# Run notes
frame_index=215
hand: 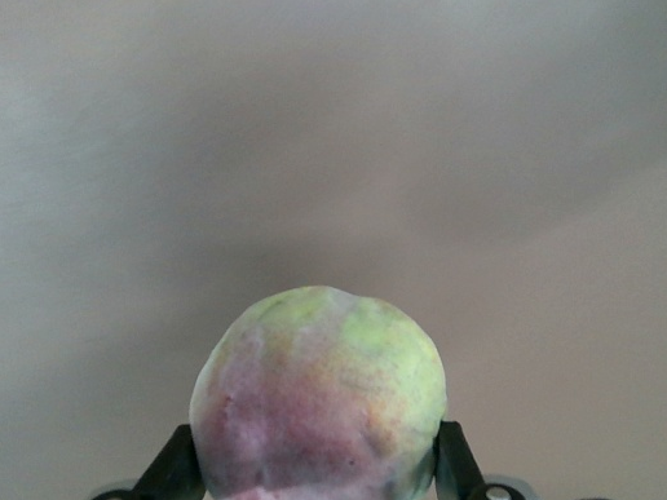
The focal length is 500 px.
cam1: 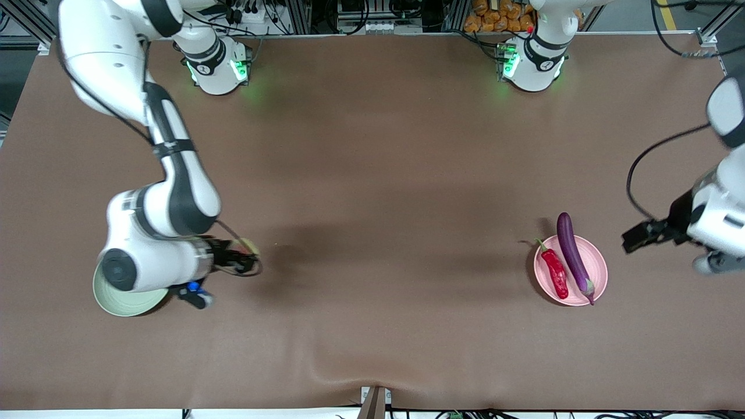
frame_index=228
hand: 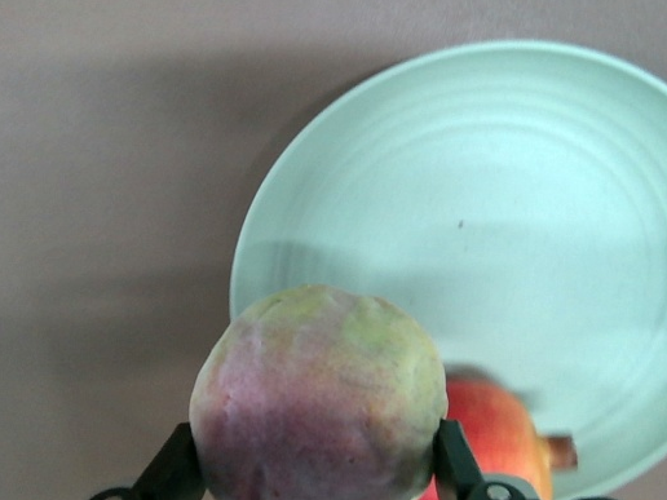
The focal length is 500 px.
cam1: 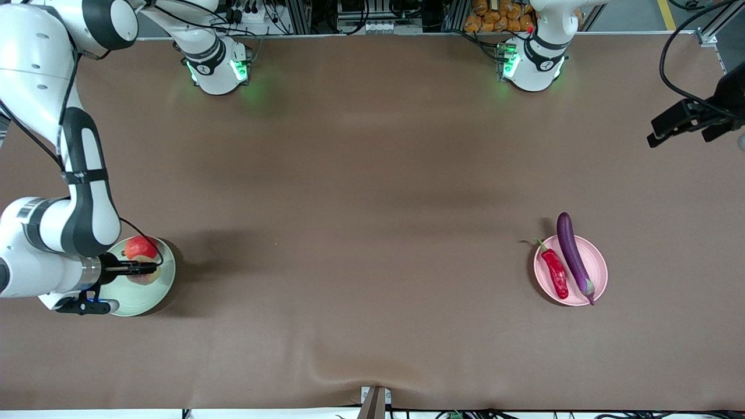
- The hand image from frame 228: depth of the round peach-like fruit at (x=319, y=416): 12.1 cm
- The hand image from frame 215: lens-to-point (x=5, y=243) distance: 28.4 cm
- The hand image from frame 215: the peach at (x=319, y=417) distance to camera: 12.3 cm
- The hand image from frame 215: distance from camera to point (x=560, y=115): 24.2 cm
